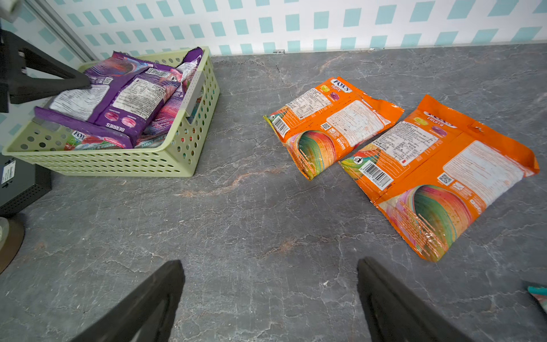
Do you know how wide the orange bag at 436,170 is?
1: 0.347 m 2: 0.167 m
2: 0.167 m
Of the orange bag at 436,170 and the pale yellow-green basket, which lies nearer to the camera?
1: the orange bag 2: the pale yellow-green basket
1: the orange bag
